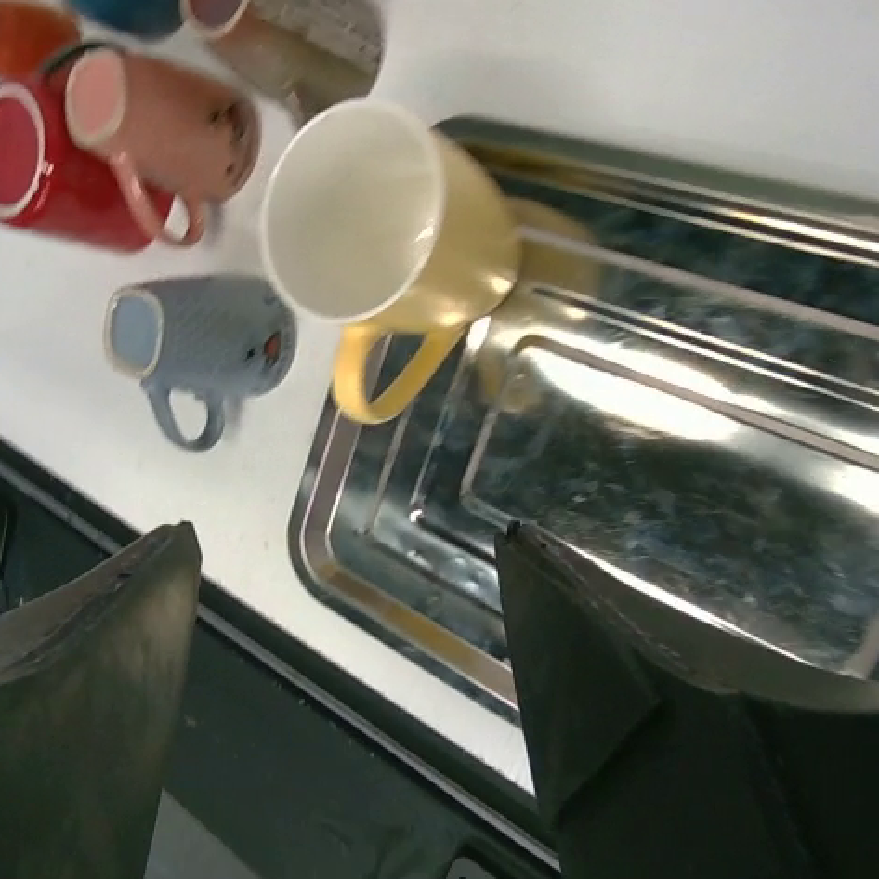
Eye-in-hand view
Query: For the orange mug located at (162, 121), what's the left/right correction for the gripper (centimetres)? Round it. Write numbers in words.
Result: left nine centimetres
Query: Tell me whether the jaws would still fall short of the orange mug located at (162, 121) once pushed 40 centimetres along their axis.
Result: no
